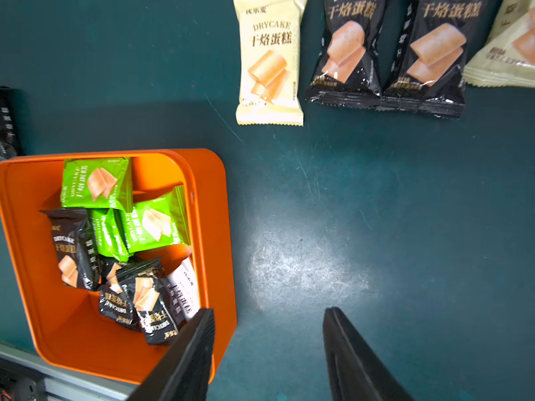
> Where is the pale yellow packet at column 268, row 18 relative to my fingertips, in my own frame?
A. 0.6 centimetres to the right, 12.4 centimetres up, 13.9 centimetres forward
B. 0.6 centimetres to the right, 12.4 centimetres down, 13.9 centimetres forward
A
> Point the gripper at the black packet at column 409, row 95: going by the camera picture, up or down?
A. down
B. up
B
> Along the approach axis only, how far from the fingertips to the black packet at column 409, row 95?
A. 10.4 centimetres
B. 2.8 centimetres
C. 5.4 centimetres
A
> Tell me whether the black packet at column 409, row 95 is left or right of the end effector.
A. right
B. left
A
